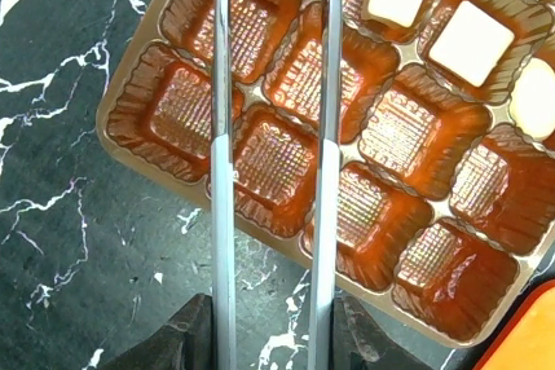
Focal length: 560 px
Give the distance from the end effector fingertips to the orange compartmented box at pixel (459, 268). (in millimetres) 143
